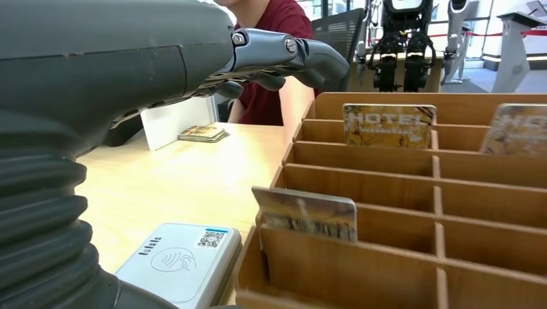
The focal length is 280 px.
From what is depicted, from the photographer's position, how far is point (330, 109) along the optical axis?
226mm

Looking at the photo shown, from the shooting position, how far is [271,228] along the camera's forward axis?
152 millimetres
